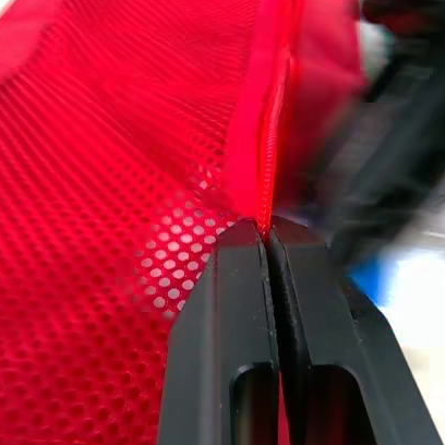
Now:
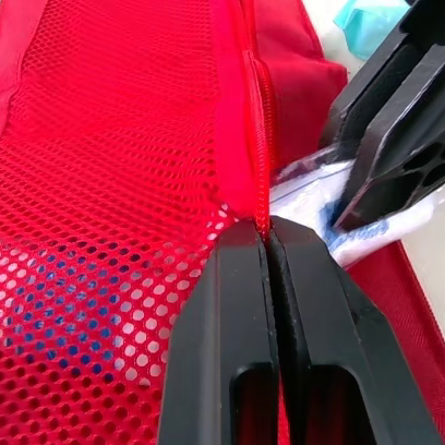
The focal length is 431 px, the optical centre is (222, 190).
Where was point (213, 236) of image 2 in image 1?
hidden
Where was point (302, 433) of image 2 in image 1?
on the gripper
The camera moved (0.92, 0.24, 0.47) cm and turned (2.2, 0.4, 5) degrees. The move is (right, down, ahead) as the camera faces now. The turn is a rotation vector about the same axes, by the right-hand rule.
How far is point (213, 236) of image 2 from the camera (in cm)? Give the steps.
Match in image 1: hidden, so can't triangulate
Estimated depth ≈ 11.6 cm
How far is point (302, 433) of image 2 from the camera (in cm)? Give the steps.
Match in image 1: it moves with the camera, so can't triangulate
Estimated depth ≈ 6.1 cm
